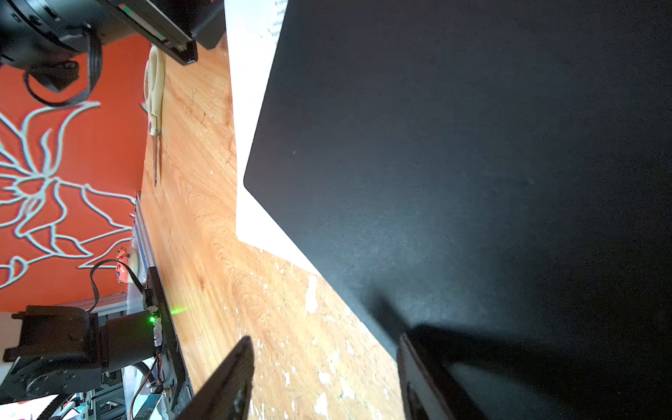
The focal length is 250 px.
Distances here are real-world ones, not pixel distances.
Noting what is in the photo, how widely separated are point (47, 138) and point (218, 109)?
42.8cm

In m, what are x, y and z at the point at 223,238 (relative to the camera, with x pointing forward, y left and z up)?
(0.220, 0.102, -0.024)

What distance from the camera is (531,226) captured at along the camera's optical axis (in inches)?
2.85

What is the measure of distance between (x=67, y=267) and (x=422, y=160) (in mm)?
779

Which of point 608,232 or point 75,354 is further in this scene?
point 75,354

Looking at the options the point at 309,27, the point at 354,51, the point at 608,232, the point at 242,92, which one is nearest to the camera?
the point at 608,232

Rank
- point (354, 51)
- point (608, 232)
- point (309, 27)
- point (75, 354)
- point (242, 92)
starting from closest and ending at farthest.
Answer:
point (608, 232), point (354, 51), point (309, 27), point (242, 92), point (75, 354)

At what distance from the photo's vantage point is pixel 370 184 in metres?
0.110

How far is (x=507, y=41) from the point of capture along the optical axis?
0.248 feet

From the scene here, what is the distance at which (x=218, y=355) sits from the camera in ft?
0.751

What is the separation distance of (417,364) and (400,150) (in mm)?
71

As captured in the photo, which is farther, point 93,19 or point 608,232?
point 93,19

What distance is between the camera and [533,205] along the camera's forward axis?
2.84 inches

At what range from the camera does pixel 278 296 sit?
0.161 metres

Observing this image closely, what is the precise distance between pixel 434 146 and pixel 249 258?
0.151 meters

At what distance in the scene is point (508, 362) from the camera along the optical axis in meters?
0.077

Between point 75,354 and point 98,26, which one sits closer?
point 98,26

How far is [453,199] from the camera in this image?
0.284 feet

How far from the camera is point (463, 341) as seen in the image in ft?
0.279

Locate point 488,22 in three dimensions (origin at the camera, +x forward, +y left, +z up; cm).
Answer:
(7.9, -4.8, 5.6)

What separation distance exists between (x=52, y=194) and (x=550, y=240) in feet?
2.316

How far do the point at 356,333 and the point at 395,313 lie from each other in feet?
0.087

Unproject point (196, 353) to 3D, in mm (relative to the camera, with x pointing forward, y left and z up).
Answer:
(270, 155, -148)
